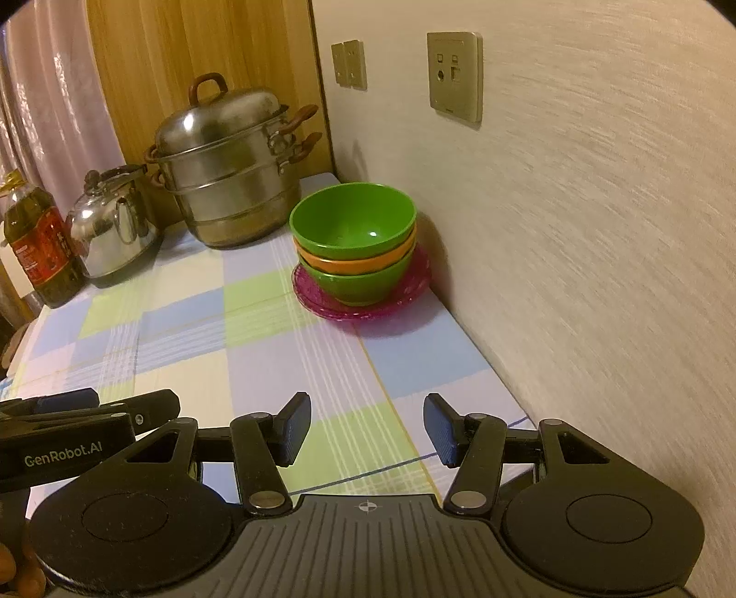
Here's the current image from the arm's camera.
<question>Pick the farther one: the pink plate at (x=416, y=285) or the steel steamer pot at (x=225, y=170).</question>
<answer>the steel steamer pot</answer>
<question>Estimate, in the real 3D scene, the distance from the steel steamer pot at (x=225, y=170) to the pink plate at (x=416, y=285).</question>
<answer>roughly 38.1 cm</answer>
<question>I need the actual distance from the green bowl at (x=354, y=221) to the orange bowl at (x=349, y=265), not the on-screen one.</question>
<answer>roughly 12.5 cm</answer>
<question>Figure out the depth difference between the steel kettle at (x=112, y=225) and the closer green bowl at (x=354, y=221)</question>
<answer>roughly 9.2 cm</answer>
<question>how far away is pixel (x=346, y=75) from the camera in this shot</question>
<answer>roughly 51.6 cm</answer>
